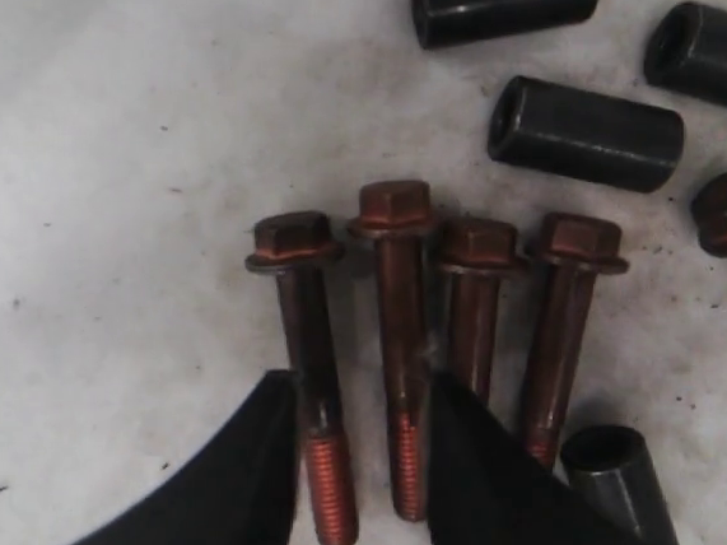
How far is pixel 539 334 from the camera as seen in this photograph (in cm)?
13.5

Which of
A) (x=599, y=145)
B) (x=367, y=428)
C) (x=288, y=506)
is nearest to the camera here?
(x=288, y=506)

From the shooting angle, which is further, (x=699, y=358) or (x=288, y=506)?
(x=699, y=358)

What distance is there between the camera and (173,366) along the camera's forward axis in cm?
14.1

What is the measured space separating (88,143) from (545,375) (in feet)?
0.357

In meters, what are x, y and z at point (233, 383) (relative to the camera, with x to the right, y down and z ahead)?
(-0.029, 0.025, 0.143)

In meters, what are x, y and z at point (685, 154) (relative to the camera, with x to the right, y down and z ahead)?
(0.071, -0.026, 0.140)

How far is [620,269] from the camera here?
5.01 inches

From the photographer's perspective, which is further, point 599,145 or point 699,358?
point 699,358

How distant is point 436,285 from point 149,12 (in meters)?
0.084

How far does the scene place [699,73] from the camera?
4.88 inches

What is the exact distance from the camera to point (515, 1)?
0.120m

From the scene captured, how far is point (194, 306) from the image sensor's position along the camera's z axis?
0.139 meters

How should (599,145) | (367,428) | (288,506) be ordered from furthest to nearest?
(367,428) → (599,145) → (288,506)

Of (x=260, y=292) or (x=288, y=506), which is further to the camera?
(x=260, y=292)

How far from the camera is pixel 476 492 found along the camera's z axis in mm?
79

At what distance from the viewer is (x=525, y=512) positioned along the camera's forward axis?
7.3cm

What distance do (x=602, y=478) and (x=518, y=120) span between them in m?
0.076

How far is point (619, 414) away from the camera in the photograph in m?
0.149

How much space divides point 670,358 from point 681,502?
35mm

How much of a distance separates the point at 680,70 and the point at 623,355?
0.063 meters

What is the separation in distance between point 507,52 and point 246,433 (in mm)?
96

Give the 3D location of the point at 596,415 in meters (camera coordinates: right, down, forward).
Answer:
(0.053, 0.033, 0.149)
